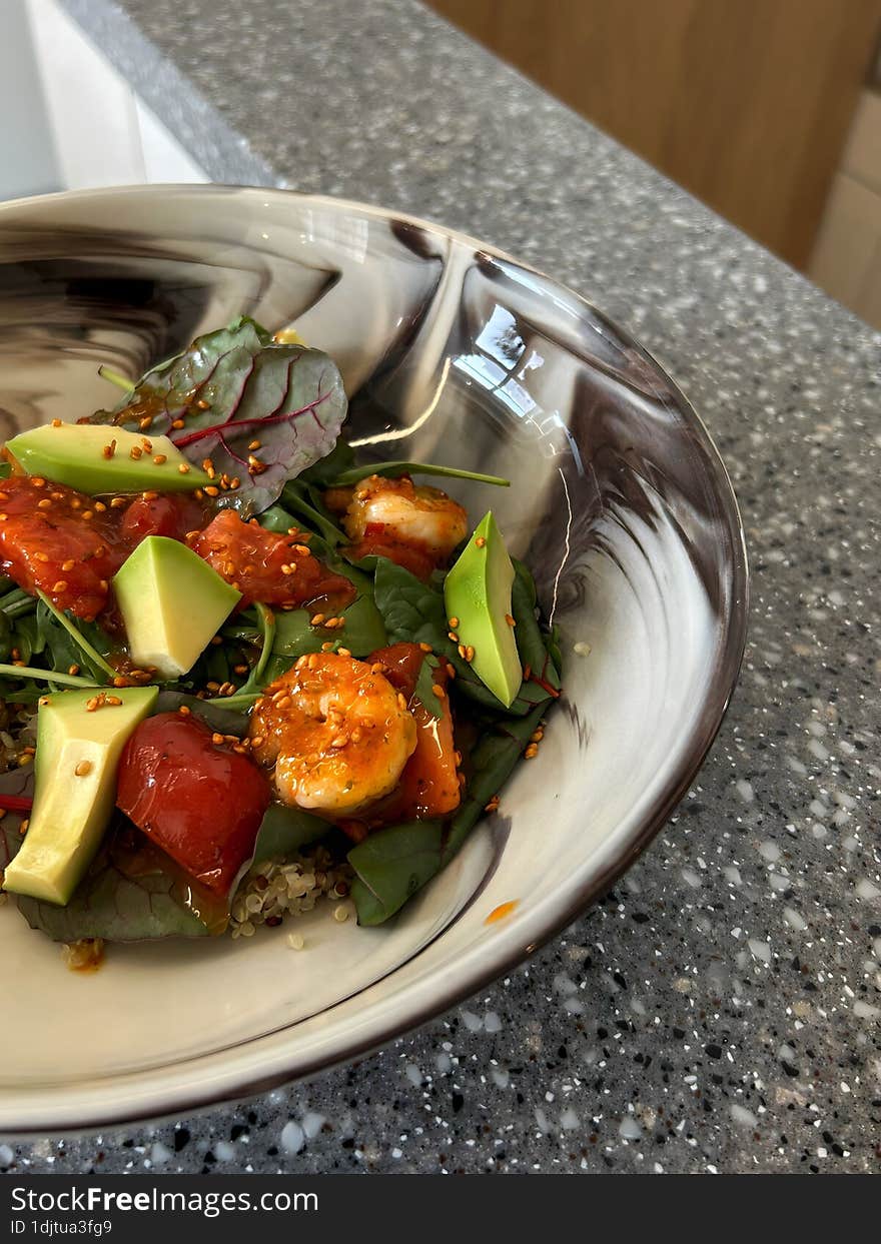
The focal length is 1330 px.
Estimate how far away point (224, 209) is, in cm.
37.0
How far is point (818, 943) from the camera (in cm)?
30.1
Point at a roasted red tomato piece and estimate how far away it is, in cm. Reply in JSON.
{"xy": [193, 797], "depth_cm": 27.9}
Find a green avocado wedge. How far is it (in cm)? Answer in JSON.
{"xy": [486, 609], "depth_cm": 31.5}
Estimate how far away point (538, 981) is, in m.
0.293
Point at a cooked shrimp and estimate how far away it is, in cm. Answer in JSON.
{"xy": [332, 734], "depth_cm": 28.4}
